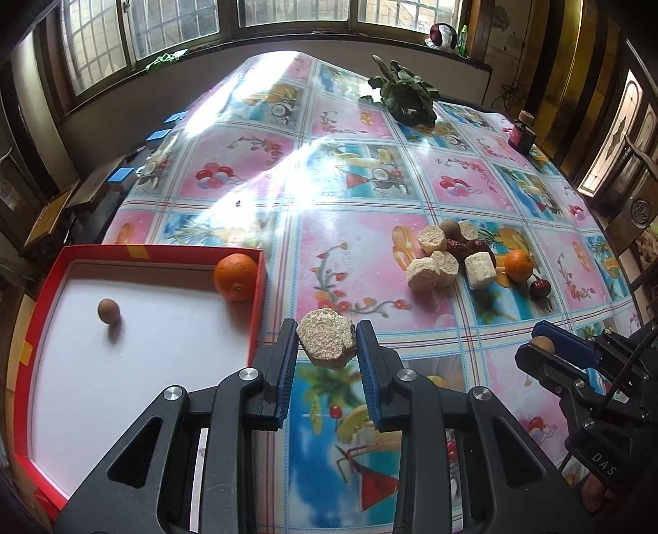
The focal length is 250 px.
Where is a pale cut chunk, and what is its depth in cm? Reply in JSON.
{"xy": [325, 343], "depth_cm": 10.8}
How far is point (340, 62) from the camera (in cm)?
91.9
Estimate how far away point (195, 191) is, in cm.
25.5
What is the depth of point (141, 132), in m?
1.03
